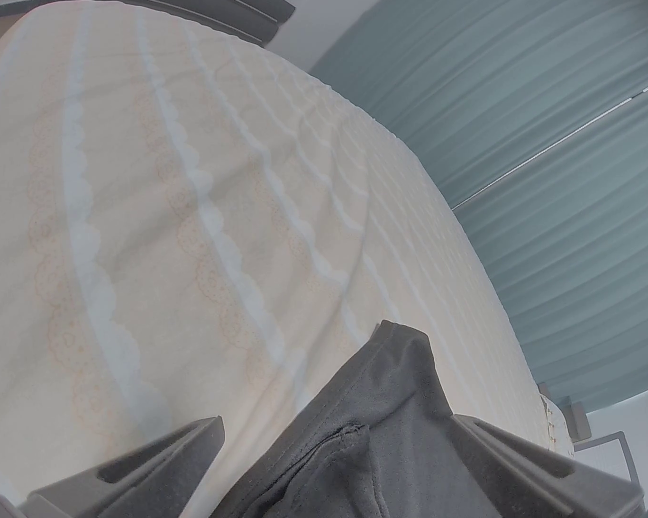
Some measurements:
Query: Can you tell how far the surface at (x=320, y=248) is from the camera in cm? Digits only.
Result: 21.1
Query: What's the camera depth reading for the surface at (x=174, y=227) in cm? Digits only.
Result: 13.1
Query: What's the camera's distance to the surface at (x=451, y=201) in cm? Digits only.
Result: 143.3
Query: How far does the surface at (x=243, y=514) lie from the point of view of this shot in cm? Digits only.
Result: 6.5
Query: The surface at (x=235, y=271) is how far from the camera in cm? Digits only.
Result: 14.5
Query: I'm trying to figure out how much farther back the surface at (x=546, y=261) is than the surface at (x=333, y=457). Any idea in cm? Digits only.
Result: 101.1
